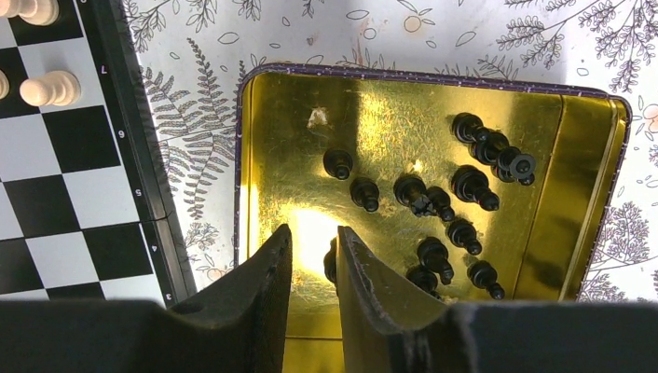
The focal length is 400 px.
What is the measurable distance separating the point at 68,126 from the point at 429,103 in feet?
0.610

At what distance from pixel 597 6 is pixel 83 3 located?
0.255 meters

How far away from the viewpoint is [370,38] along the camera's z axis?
8.23 inches

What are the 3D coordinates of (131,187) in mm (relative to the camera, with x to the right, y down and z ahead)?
(-104, 1, 209)

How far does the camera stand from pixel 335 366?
9.47 inches

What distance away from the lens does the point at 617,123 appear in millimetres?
179

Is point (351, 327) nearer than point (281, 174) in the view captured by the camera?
Yes

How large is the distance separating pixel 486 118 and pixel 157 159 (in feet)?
0.598

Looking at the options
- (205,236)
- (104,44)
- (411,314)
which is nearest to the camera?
(411,314)

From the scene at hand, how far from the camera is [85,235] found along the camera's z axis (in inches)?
8.48

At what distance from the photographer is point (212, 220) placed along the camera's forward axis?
0.236 m

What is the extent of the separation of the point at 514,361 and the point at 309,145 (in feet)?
0.637

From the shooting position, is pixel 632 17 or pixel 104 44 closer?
pixel 104 44

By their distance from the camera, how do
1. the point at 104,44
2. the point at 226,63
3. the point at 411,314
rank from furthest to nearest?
the point at 226,63 → the point at 104,44 → the point at 411,314

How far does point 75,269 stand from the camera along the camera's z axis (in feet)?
0.726

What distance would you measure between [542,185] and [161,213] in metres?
0.217

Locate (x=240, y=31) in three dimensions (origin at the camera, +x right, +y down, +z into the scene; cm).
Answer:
(-4.5, -7.9, 20.4)

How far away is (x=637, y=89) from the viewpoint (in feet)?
0.745

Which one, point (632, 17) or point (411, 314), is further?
point (632, 17)

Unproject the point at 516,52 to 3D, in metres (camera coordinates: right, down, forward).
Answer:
(0.100, -0.071, 0.216)

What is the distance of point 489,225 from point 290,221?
0.390ft

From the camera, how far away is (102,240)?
217 millimetres

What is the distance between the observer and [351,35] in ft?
0.683
